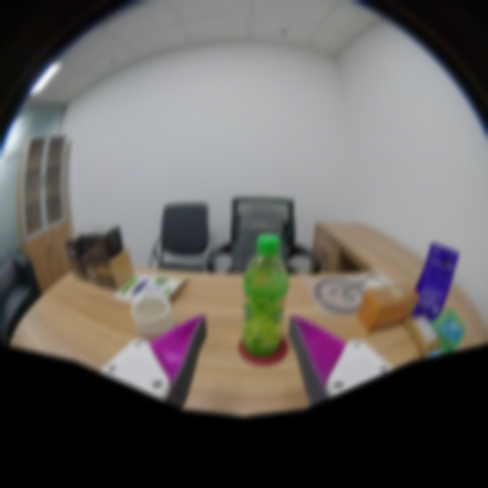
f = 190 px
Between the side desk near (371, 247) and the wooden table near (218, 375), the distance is 88.4 cm.
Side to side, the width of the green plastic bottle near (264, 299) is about 5.1 cm.
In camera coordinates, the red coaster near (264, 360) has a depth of 27.2 cm.
